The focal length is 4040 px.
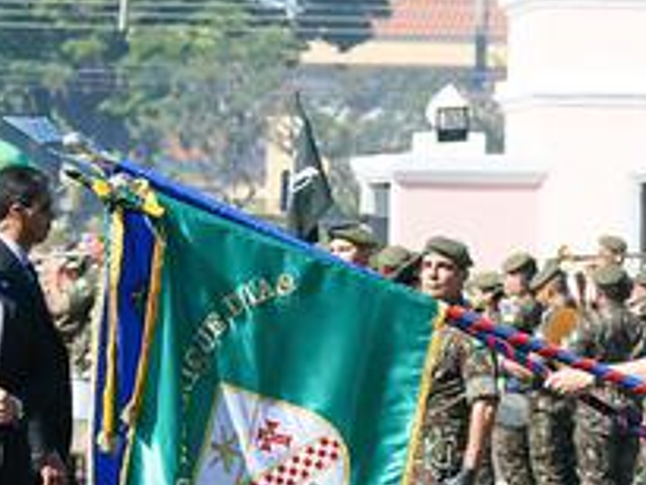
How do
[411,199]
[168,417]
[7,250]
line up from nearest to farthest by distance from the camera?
[168,417], [7,250], [411,199]

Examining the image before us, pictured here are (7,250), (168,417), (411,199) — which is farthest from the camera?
(411,199)

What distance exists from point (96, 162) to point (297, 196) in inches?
362

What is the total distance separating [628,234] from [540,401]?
55.9ft

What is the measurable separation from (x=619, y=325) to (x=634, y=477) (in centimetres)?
146

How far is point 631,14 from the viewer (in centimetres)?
4428

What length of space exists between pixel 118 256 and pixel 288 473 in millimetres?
866

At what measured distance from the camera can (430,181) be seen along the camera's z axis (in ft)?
149

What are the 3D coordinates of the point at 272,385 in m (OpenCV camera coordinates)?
(-0.16, 0.45, 12.66)

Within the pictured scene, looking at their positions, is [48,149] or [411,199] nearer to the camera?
[48,149]

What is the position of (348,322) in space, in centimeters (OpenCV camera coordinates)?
(8, 25, 1276)

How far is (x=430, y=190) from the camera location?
4539 centimetres

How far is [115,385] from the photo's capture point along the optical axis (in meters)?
12.7

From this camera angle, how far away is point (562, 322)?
2881cm

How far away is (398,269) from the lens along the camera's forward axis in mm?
17909

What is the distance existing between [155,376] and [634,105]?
31934 mm

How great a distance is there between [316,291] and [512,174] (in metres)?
32.4

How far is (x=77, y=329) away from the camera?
24.4m

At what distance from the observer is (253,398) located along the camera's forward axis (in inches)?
496

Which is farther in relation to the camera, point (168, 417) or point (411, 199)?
point (411, 199)

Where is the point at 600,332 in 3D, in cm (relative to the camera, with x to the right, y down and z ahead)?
(188, 61, 2738)

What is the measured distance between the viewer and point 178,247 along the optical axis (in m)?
12.7
